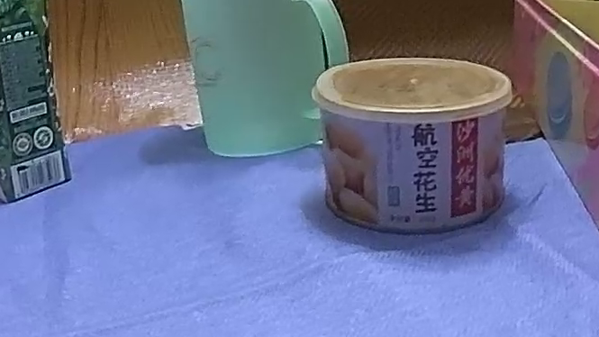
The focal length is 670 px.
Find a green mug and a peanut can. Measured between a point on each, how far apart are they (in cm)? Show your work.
Green mug: pixel (260, 58), depth ≈ 33.4 cm
Peanut can: pixel (413, 143), depth ≈ 25.5 cm
Offset in the image plane ≈ 9.2 cm
Depth offset = 33.4 - 25.5 = 7.9 cm
Distance = sqrt(offset in the image plane^2 + depth offset^2) = sqrt(9.2^2 + 7.9^2) = 12.1 cm
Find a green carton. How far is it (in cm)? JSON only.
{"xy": [13, 76], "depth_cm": 29.6}
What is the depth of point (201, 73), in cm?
34.9
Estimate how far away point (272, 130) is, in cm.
34.8
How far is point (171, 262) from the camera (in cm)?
25.0
